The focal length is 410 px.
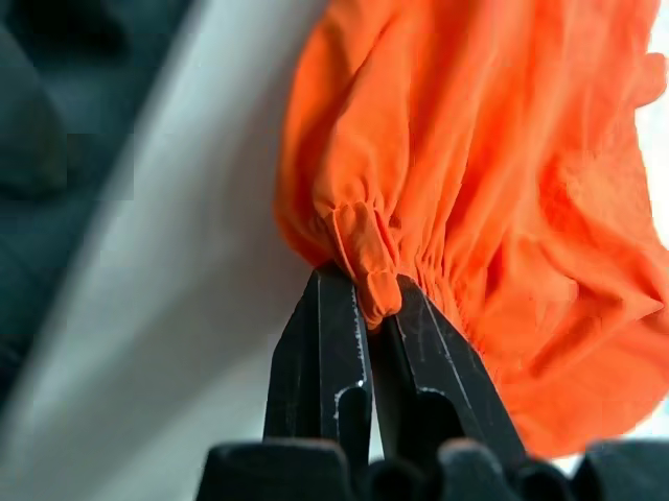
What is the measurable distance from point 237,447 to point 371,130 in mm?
68

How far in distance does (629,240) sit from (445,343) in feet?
0.56

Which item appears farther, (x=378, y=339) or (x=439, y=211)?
(x=439, y=211)

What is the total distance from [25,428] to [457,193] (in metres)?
0.15

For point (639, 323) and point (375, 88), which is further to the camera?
point (639, 323)

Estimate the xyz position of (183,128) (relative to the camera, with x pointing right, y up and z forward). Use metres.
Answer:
(-0.049, 0.039, 0.137)

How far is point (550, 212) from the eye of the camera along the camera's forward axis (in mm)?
173

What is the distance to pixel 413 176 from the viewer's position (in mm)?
100

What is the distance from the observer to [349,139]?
0.286 ft

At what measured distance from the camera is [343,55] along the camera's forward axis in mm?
96

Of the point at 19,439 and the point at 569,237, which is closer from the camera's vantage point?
the point at 19,439

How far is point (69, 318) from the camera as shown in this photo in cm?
13.2

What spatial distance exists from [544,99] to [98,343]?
0.565 feet

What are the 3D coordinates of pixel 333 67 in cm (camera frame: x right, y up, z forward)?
(0.1, 4.1, 9.6)

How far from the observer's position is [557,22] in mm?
143

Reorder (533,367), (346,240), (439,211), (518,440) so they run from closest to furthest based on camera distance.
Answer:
(518,440) → (346,240) → (439,211) → (533,367)

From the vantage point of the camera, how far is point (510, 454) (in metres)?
0.06

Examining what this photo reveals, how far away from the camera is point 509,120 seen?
0.427ft

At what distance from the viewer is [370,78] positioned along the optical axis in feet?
0.31

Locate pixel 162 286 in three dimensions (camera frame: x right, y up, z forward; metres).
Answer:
(-0.058, -0.014, 0.141)

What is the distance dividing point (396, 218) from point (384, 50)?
1.57 inches

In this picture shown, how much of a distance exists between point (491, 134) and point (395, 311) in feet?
0.26

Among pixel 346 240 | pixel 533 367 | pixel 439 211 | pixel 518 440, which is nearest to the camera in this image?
pixel 518 440
